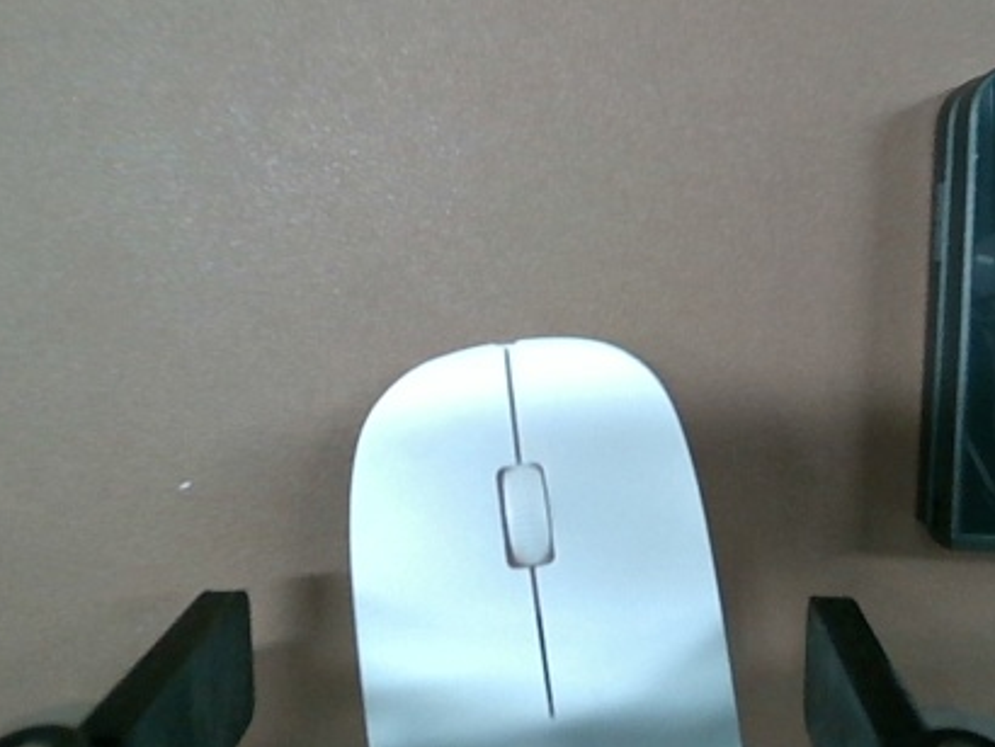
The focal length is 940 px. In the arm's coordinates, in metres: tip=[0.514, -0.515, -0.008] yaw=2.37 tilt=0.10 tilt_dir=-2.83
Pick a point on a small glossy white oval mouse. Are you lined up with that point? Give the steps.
Small glossy white oval mouse: pixel (542, 605)
Where the gripper would land: (531, 618)
Error right in the picture ≈ 0.002 m
Error up in the picture ≈ 0.008 m
Picture right, in the arm's axes = (cos(yaw), sin(yaw)) = (cos(2.37), sin(2.37)) = (-0.717, 0.697)
Picture up, in the arm's axes = (-sin(yaw), cos(yaw)) = (-0.697, -0.717)
Move = error right × picture right + error up × picture up = 0.002 × (-0.717, 0.697) + 0.008 × (-0.697, -0.717) = (-0.007, -0.004) m
New position = tip + move = (0.514, -0.515) + (-0.007, -0.004) = (0.507, -0.519) m
Length of the move = √((-0.007)² + (-0.004)²) = 0.008 m
Lined up (within 0.02 m)? 0.008 < 0.02, so yes
